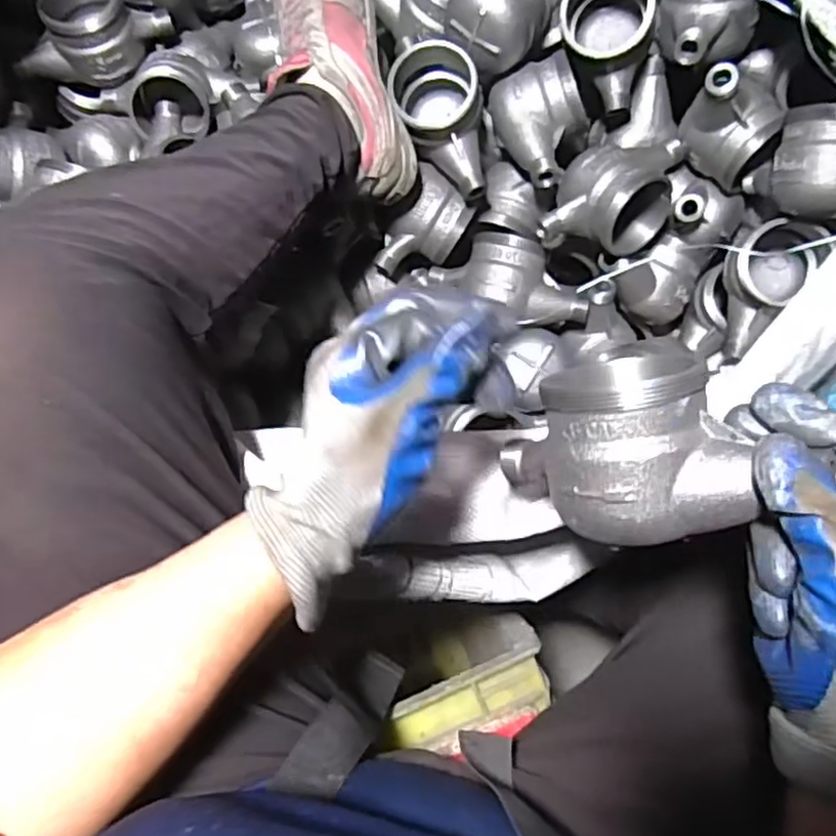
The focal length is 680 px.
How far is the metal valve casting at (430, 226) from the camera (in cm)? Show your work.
Edges: (439, 171), (388, 277)
Physical span ~ 11.7 cm
Span in the image = sqrt((439 - 388)**2 + (277 - 171)**2) = 118 px
Depth = focal length * physical span / span in the image = 680 * 11.7 / 118 = 67.4 cm
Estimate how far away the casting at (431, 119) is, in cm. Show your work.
Edges: (414, 44), (483, 191)
Physical span ~ 14.6 cm
Span in the image = sqrt((483 - 414)**2 + (191 - 44)**2) = 162 px
Depth = focal length * physical span / span in the image = 680 * 14.6 / 162 = 61.3 cm
